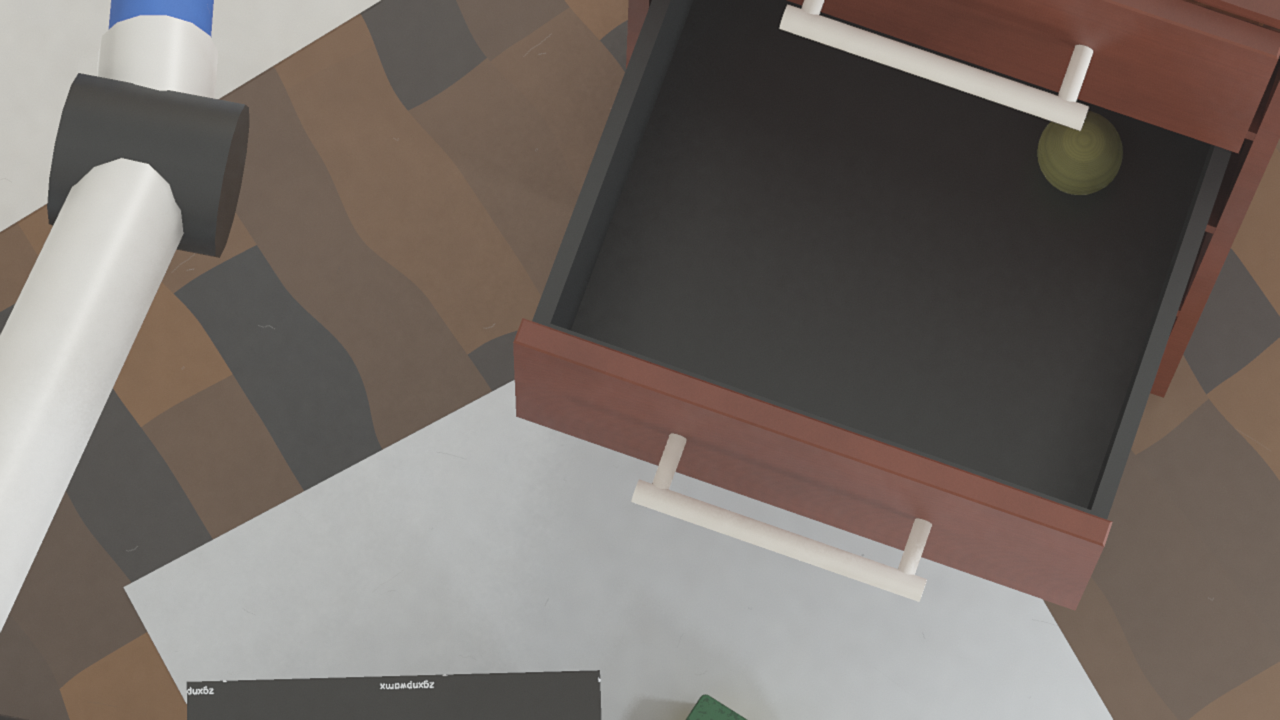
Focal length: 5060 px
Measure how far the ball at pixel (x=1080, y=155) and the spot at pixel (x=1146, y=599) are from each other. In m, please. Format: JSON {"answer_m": 0.37}
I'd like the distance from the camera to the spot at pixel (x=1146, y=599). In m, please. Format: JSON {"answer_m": 2.64}
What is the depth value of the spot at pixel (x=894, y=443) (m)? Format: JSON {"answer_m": 2.24}
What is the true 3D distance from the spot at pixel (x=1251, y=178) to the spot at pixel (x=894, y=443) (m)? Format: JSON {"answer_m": 0.21}
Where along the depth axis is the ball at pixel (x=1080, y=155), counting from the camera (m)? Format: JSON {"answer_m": 2.35}
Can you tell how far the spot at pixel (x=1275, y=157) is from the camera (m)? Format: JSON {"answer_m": 2.71}
